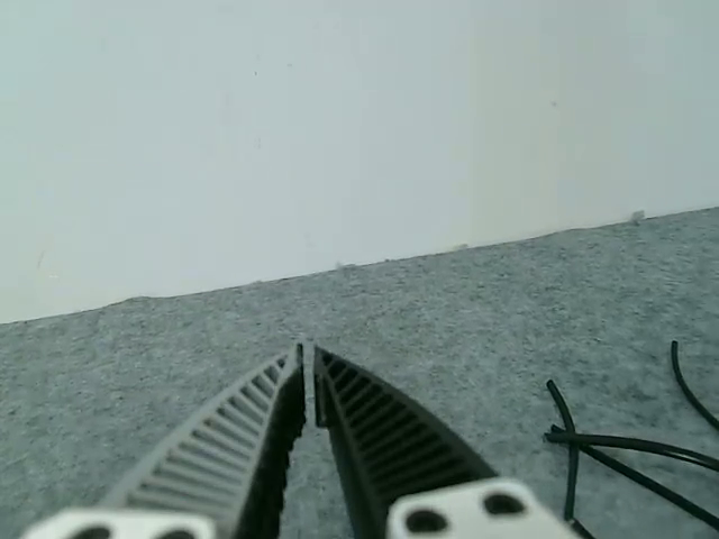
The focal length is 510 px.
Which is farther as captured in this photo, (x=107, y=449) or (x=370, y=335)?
(x=370, y=335)

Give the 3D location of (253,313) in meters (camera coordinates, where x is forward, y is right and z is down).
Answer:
(0.425, -0.088, 0.035)

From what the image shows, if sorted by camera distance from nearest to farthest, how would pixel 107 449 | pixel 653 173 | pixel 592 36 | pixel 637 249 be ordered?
pixel 107 449 < pixel 592 36 < pixel 637 249 < pixel 653 173

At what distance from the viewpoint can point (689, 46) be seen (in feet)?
1.533

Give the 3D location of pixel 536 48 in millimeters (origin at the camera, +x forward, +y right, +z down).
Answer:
(437, 154, -192)

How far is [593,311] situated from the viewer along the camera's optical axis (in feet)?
1.280

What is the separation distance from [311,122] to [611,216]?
0.331 metres

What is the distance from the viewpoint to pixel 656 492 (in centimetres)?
24.4

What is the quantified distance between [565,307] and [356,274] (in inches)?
7.17

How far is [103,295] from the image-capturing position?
17.69 inches

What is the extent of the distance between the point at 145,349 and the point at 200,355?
0.047m

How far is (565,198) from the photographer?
51.2 cm

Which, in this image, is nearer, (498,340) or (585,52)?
(498,340)

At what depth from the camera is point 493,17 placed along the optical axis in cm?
41.7

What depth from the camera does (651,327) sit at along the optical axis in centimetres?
36.6

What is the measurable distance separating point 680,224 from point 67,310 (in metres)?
0.596

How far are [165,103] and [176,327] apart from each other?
0.578 ft

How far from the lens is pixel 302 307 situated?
42.9cm

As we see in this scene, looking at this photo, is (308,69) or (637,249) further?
(637,249)

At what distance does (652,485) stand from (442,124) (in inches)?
12.47

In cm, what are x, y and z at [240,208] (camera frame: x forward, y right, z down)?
(44.2, -10.2, -5.5)

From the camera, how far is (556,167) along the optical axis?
49.4 centimetres

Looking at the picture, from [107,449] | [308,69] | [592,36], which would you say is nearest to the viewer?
[107,449]
